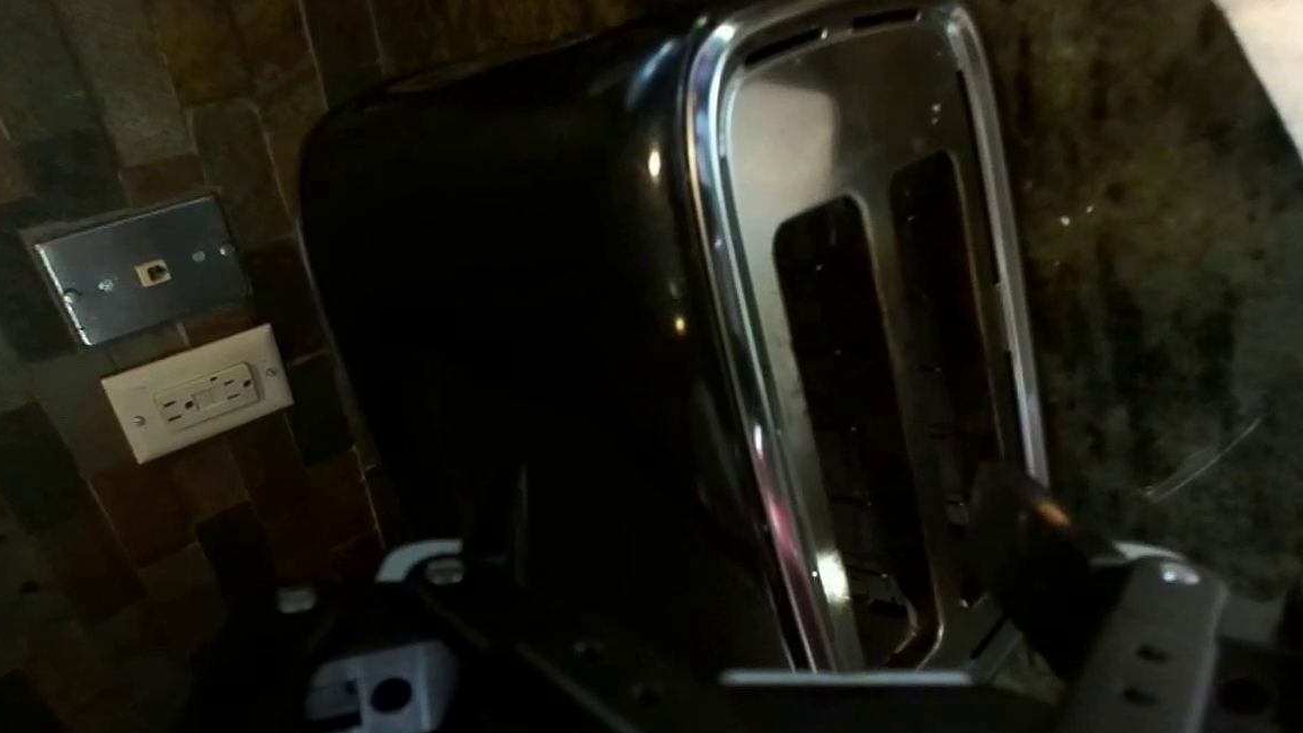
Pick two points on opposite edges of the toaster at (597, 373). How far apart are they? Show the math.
Physical span: about 22.2 cm
Edges: (361, 407), (1026, 313)
Apparent span = sqrt((1026 - 361)^2 + (407 - 313)^2) = 672 px
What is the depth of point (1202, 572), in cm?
11.7
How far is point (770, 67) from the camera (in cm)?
18.9
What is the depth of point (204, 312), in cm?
59.9
